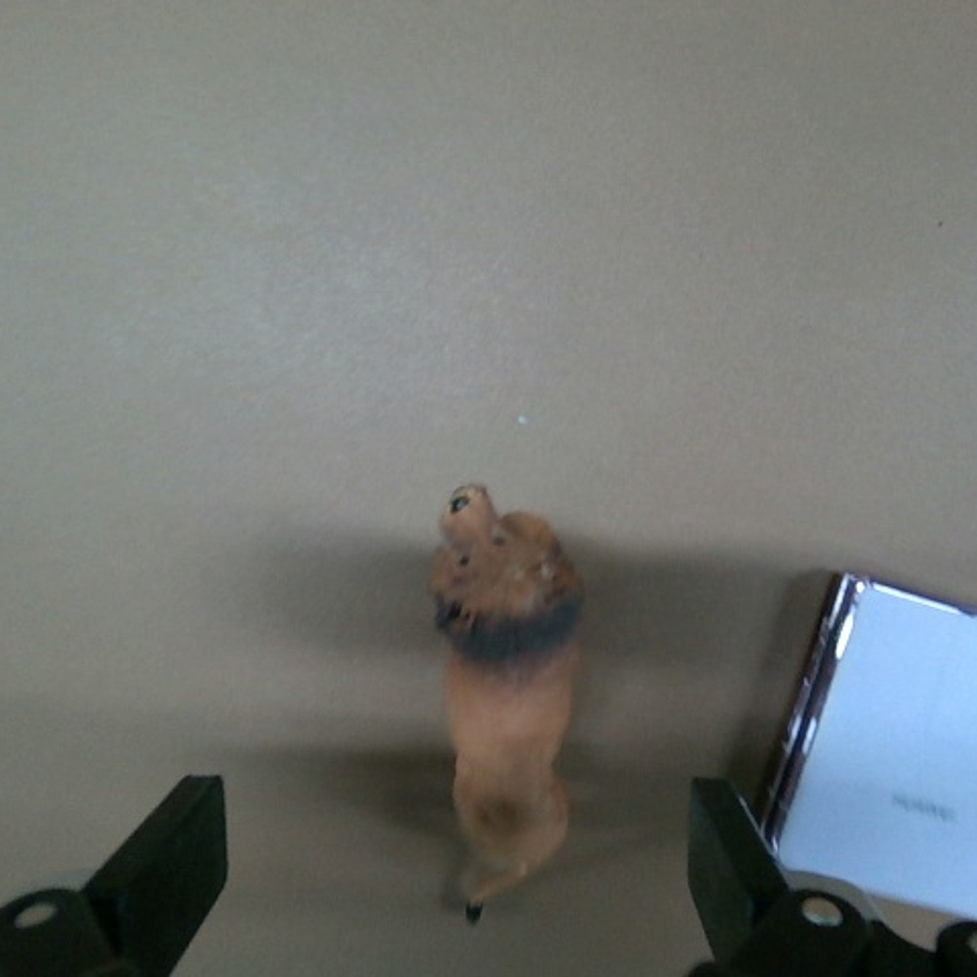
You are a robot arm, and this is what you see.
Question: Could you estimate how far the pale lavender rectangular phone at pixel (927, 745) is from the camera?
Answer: I'd say 22.9 centimeters.

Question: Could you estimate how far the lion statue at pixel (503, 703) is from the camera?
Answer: I'd say 16.9 centimeters.

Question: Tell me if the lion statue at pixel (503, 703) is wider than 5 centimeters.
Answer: no

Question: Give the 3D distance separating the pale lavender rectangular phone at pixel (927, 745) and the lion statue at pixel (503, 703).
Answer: Just about 14.0 centimeters.

